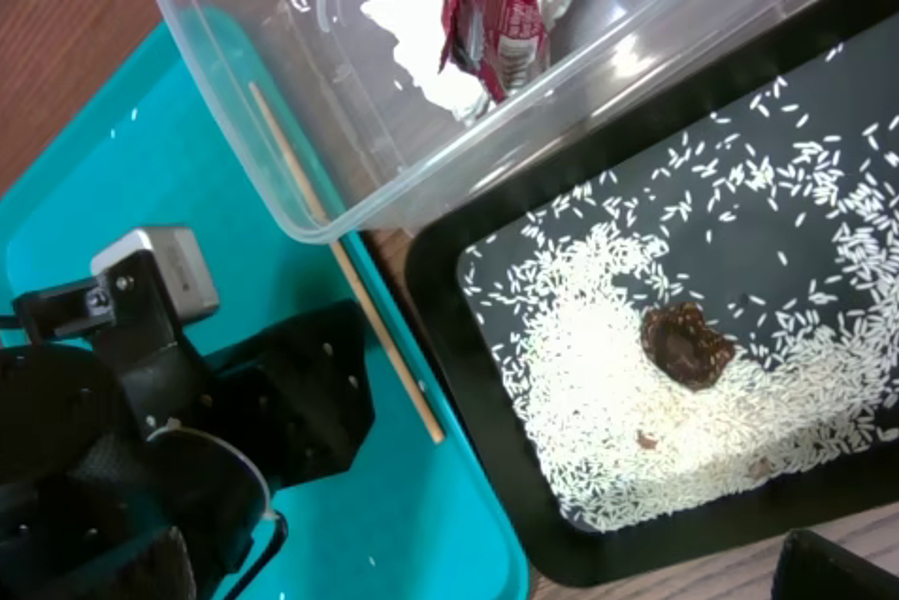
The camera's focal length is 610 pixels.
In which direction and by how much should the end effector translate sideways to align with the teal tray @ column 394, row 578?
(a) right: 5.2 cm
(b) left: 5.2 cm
(b)

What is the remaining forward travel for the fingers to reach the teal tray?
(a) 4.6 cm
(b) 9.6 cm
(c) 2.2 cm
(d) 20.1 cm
(d)

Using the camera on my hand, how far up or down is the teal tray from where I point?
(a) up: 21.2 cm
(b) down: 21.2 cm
(b)

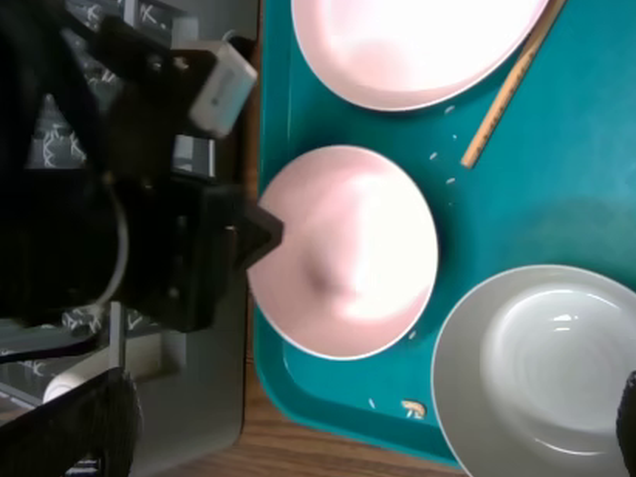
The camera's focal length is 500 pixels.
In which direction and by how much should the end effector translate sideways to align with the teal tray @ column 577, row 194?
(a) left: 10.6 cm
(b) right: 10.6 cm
(b)

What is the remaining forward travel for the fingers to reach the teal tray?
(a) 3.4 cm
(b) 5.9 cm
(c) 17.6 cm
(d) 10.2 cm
(c)

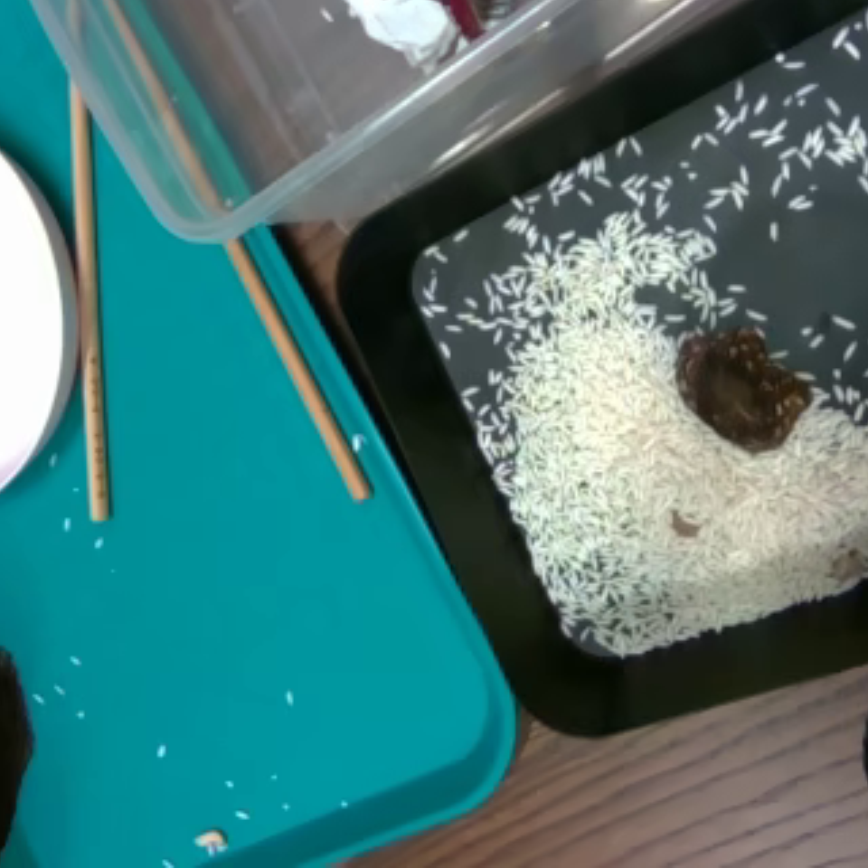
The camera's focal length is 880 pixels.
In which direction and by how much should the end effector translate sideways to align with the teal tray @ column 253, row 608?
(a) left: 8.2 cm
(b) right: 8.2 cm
(a)

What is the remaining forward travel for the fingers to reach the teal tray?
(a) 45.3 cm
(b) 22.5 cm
(b)

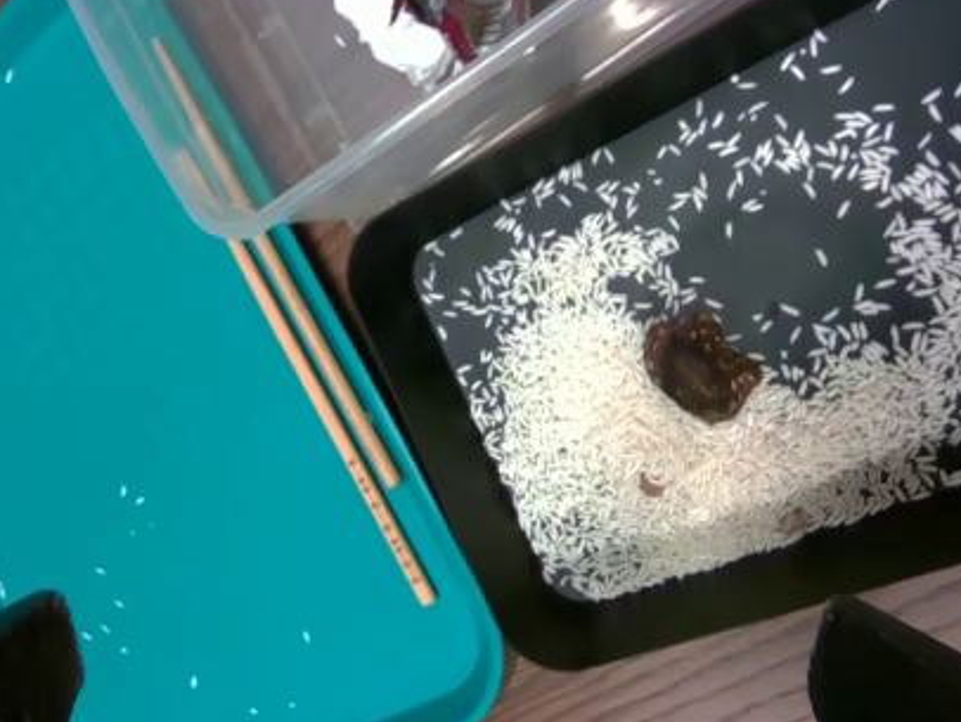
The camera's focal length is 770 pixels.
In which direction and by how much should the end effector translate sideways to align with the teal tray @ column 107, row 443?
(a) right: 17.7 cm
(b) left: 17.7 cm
(b)

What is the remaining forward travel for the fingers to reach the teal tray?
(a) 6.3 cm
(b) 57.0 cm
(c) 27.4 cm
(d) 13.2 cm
(c)

